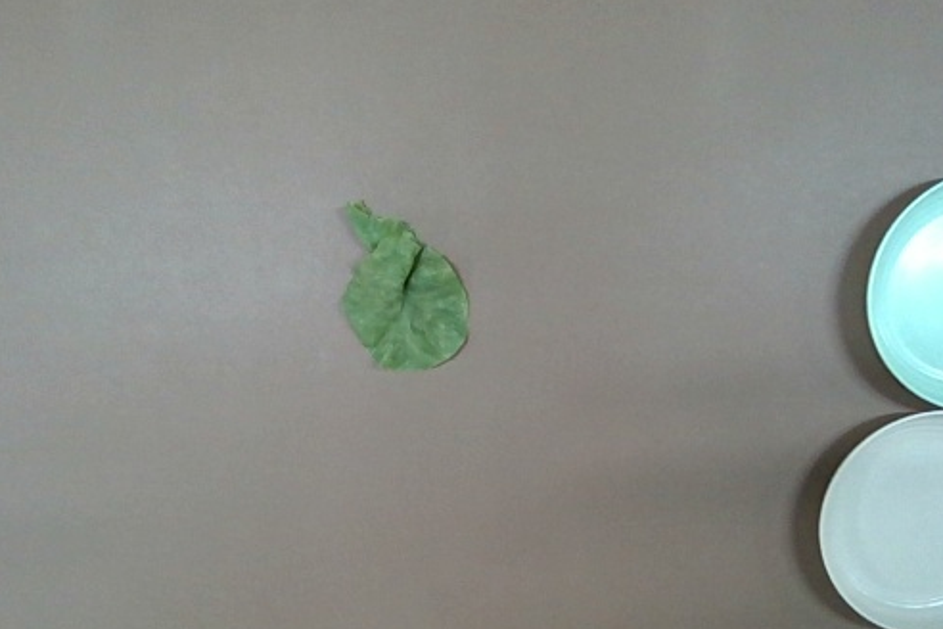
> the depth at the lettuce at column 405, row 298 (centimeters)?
The camera is 63.1 cm from the lettuce at column 405, row 298.
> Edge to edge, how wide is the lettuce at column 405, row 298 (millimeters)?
About 99 mm, judging by the image.
